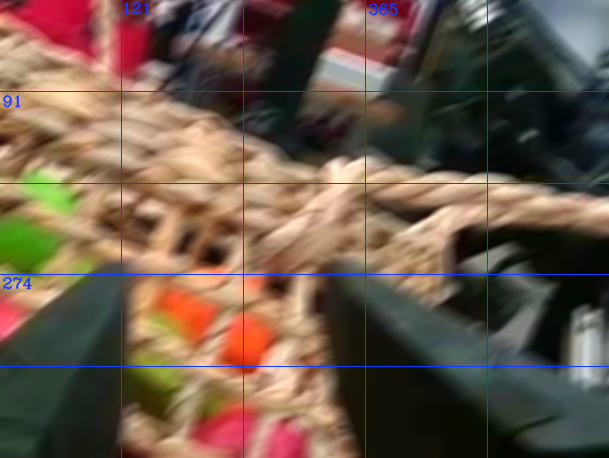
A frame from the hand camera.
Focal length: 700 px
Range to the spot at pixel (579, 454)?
59 mm
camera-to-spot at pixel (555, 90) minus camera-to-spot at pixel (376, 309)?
464 mm
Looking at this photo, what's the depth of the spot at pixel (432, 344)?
81 mm
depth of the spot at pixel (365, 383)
93 mm
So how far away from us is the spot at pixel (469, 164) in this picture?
613 mm
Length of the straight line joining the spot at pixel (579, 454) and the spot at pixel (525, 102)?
546 mm
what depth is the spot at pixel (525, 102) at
572 mm
